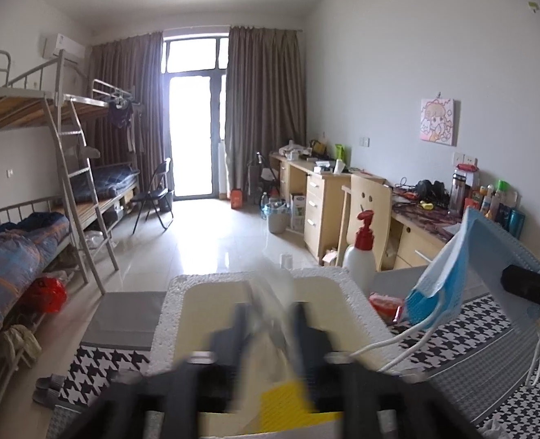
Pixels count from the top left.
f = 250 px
Measured from the camera, the foam box at (174, 316) is 0.6 ft away.
Between the spot at (377, 238) and the foam box at (174, 316), the distance is 3.7 ft.
The camera's distance to the spot at (376, 127) comes out to 6.4 ft.
